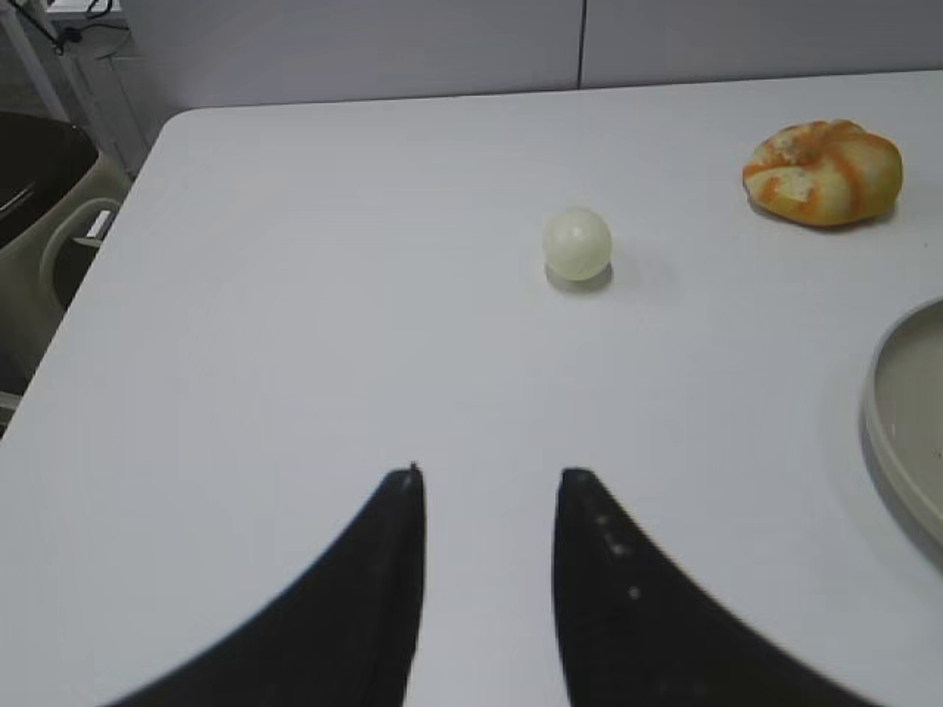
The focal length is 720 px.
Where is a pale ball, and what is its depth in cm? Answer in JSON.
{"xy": [576, 243], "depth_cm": 44.0}
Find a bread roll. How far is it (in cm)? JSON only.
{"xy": [819, 173], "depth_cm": 47.4}
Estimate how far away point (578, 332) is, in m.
0.440
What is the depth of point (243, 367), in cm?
44.1
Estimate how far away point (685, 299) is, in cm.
45.4
